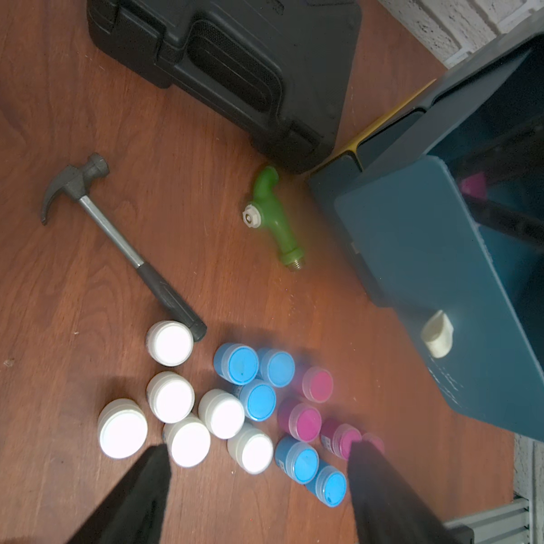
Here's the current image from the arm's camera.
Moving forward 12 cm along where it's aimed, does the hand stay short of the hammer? yes
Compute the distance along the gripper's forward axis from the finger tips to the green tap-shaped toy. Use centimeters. approximately 24.7 cm
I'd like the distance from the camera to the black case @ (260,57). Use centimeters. approximately 27.0 cm
